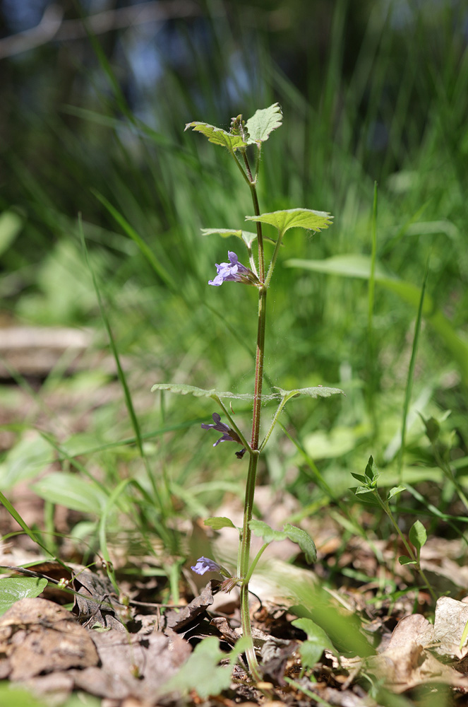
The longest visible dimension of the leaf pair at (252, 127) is 3.7 centimeters.
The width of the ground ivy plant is 6.9 centimeters.
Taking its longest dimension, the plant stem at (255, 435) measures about 20.3 centimeters.
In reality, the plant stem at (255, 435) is 0.3 centimeters wide.
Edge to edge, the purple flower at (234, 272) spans 1.1 centimeters.
